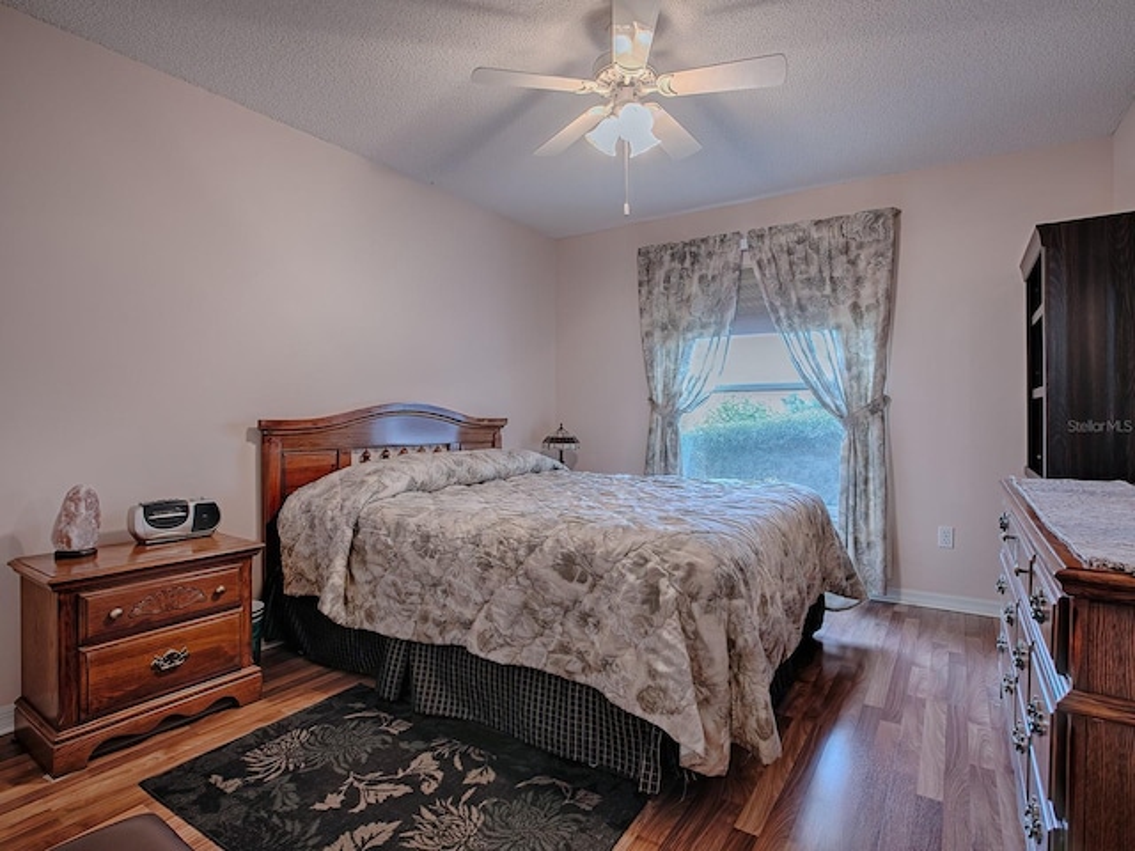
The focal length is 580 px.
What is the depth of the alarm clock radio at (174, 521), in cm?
229.9
